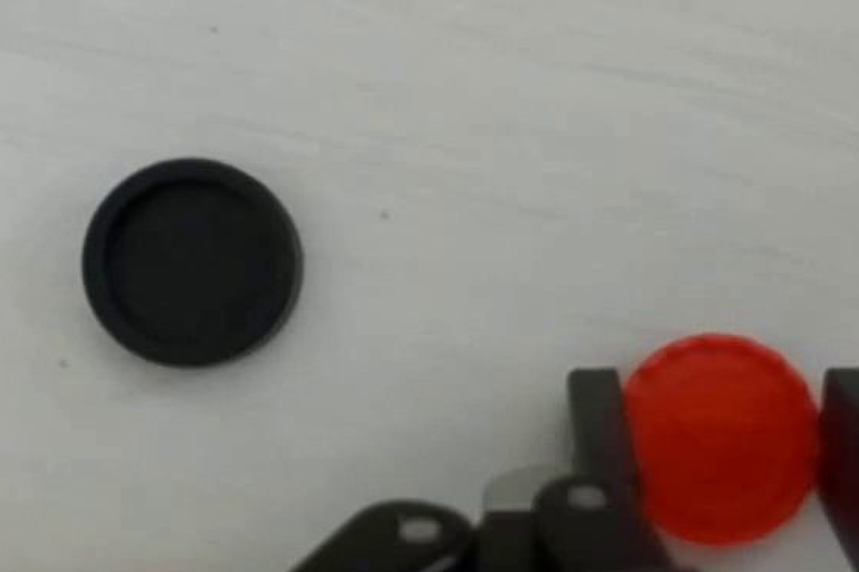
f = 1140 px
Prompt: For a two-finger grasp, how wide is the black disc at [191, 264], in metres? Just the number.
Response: 0.032

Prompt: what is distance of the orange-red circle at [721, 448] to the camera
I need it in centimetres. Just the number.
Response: 16.7

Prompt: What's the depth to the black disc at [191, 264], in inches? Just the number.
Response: 6.7

